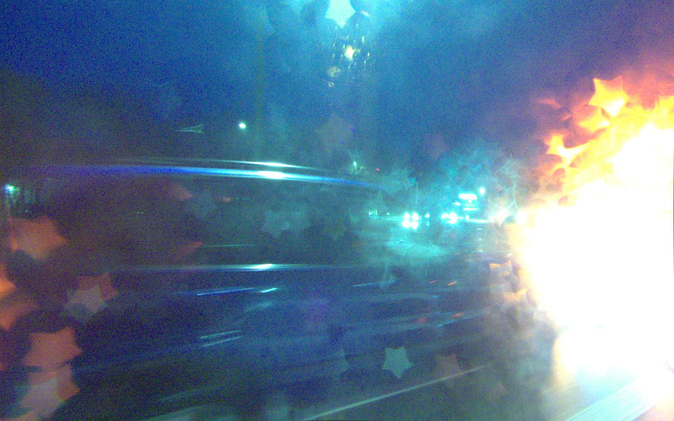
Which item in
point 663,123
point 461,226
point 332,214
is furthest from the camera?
point 663,123

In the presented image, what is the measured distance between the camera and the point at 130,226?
62.4 inches

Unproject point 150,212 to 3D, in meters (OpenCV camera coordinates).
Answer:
(-0.88, 0.00, 1.62)

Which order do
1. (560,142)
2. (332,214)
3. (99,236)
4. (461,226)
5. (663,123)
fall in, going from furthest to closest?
(560,142) > (663,123) > (461,226) > (332,214) > (99,236)

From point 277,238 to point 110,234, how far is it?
1.57 m

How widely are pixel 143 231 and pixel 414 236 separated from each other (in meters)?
1.54

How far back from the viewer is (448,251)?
242cm

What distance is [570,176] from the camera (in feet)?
97.3

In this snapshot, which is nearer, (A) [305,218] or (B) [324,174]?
(A) [305,218]

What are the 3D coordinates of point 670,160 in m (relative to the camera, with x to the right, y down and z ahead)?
(9.95, -1.53, 10.40)

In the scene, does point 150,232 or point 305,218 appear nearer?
point 150,232

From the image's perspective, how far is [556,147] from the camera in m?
30.0

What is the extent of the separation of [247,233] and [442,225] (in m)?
1.45

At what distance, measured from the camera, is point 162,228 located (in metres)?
1.65

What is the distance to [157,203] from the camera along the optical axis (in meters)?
1.66

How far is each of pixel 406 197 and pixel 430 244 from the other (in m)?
0.37

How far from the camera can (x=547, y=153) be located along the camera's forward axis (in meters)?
30.4

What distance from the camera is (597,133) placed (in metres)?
11.3

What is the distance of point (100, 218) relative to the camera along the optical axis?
1.55 meters

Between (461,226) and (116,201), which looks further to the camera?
(461,226)

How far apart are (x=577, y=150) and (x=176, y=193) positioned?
3488cm

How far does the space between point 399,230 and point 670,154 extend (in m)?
12.6

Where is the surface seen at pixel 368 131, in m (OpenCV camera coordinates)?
(0.49, -1.31, 5.77)
